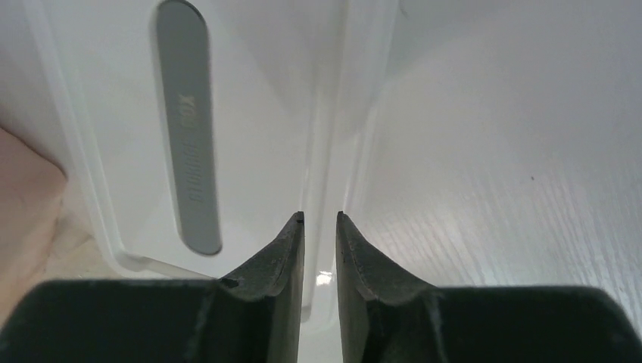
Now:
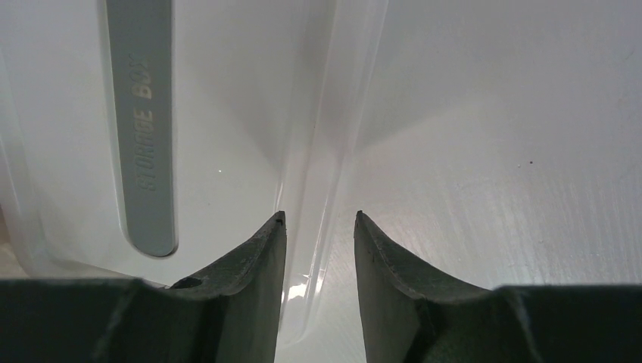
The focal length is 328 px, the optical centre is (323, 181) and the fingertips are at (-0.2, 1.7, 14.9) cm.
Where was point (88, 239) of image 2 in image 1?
[153, 241]
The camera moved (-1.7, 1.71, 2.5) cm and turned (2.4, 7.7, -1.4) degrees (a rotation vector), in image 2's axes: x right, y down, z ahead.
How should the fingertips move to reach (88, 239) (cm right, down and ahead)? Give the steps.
Match in image 1: (153, 241)
Lens distortion: small
With the camera's turn undone = (153, 241) rotated by (-2.4, -7.7, 1.4) degrees = (89, 256)
Shift in y = 256 - 239 = 17 px
Pixels from centre = 256 - 181 = 75 px
Depth = (focal length · move down - pixels from centre · move ahead) / shift = (328 · 1.71 - 75 · 2.5) / 17 = (560.88 - 187.5) / 17 = 373.38 / 17 = 22.0 cm
Right of the camera ≈ -16.1 cm
Down from the camera ≈ 3.9 cm
From the fingertips = (right, down, depth) - fingertips = (-16.1, 3.9, 22.0) - (-0.2, 1.7, 14.9) = (-15.9, 2.2, 7.1) cm
Would closing now pinch that exact spot? no
